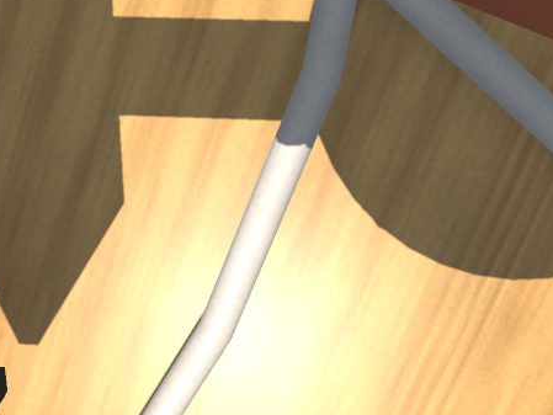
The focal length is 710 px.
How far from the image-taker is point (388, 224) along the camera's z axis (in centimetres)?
11.6

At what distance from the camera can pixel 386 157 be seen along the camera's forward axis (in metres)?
0.114

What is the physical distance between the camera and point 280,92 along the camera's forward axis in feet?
0.373

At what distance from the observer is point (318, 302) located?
12.1 centimetres

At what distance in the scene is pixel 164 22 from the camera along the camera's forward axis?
11.4 cm

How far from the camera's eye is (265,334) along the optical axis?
0.124 metres

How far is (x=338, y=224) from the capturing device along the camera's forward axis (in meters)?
0.117

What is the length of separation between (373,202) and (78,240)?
2.02 inches

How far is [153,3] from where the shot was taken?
113mm

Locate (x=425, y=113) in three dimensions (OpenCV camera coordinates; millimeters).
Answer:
(24, -15, 112)

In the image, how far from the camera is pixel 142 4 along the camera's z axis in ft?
0.372

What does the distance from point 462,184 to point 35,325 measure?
79mm

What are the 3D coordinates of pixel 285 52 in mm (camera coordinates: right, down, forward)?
(1, -25, 112)

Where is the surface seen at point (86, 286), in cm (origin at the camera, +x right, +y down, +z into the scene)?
(-3.3, 1.4, 12.6)
